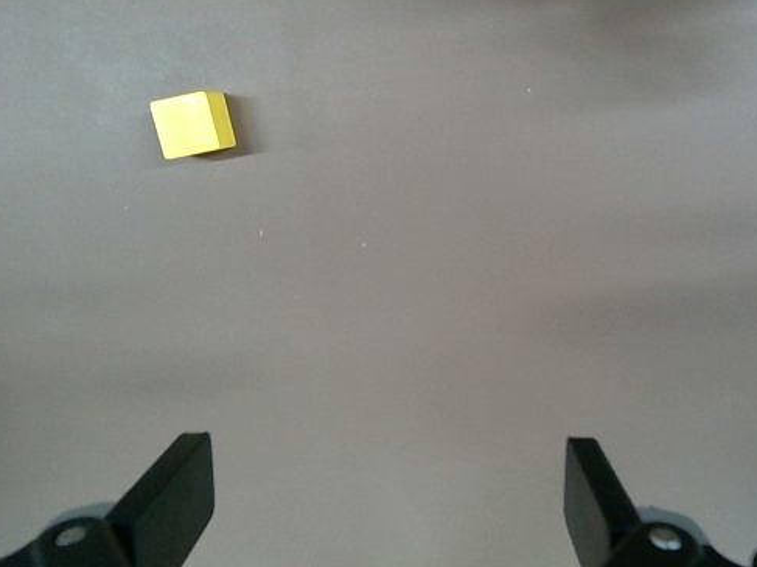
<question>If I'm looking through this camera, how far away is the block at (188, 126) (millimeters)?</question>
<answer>~506mm</answer>
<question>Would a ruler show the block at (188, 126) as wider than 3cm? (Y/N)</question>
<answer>Y</answer>
